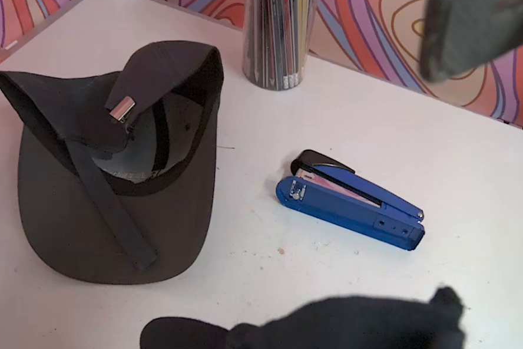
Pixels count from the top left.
What is the length of the blue stapler at pixel (323, 190) at its widest or tallest, whichever is longer?
A) 9 cm
B) 5 cm
C) 15 cm
C

More than 7 cm wide: is that true of the blue stapler at pixel (323, 190)?
A) Yes
B) No
B

Of the two, the strap at pixel (119, 221) and the black cap at pixel (138, 170), which is closest to the camera?
A) the strap
B) the black cap
A

Measure the black cap at pixel (138, 170) to the strap at pixel (119, 221), straight line.
A) 5 cm
B) 8 cm
B

How far does the blue stapler at pixel (323, 190) lie from the point of view of this shot?
A) 88 cm
B) 18 cm
C) 40 cm
D) 194 cm
C

